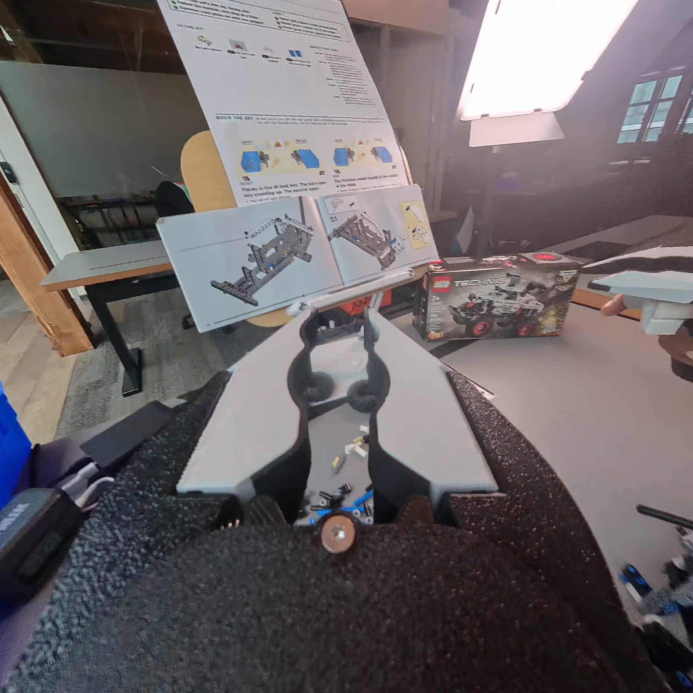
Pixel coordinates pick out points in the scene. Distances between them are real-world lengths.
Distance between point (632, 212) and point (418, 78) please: 2.99 m
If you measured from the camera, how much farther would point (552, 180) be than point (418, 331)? 1.27 m
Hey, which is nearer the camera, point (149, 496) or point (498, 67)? Point (149, 496)
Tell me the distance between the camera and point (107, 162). 2.71 m
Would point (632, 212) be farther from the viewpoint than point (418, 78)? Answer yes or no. No
